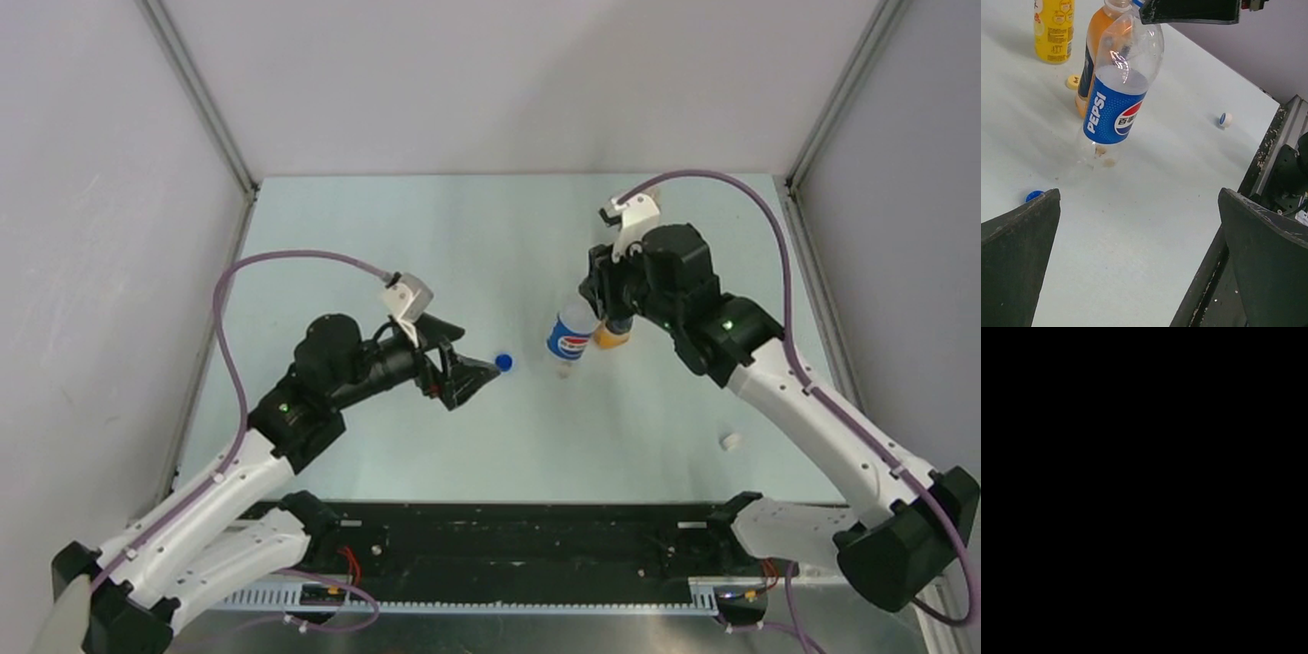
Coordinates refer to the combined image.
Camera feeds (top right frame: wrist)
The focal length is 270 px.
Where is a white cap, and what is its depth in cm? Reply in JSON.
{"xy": [1225, 119], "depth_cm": 54.3}
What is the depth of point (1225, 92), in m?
0.630
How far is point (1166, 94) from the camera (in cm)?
56.6
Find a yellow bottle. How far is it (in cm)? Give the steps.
Location: (1054, 27)
Edges: (1034, 30), (1073, 30)
Apparent size = 1073 − 1034 = 39 px
Actual size ≈ 6.7 cm
Distance = focal length × actual size / apparent size = 270 × 6.7 / 39 = 46.4 cm
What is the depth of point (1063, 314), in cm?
31.9
